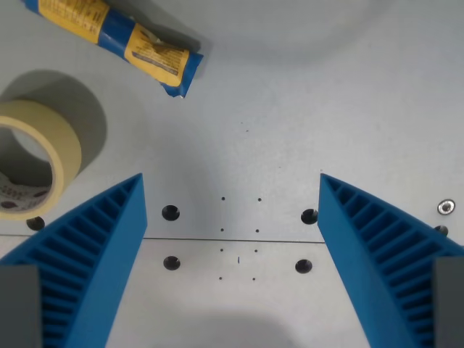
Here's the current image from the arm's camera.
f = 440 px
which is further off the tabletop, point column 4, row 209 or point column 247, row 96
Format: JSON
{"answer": "point column 4, row 209"}

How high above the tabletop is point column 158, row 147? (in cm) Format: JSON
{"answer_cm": 0.0}

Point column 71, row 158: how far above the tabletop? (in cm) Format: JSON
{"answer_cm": 2.6}

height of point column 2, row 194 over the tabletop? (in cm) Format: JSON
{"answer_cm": 3.0}

